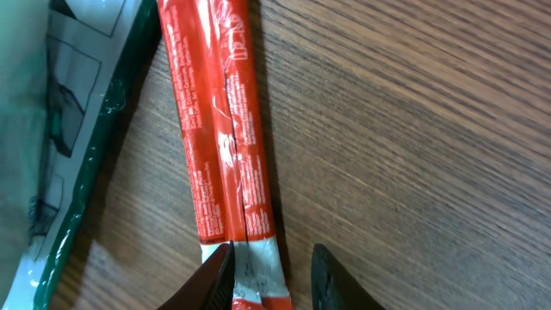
If someone said the slim red packet at pixel (205, 24) is to the right of the green packet at pixel (104, 33) in this photo, would they be wrong?
Answer: no
To bring the green packet at pixel (104, 33) horizontally closer to the slim red packet at pixel (205, 24), is moving it rightward in the image the wrong way?
Answer: no
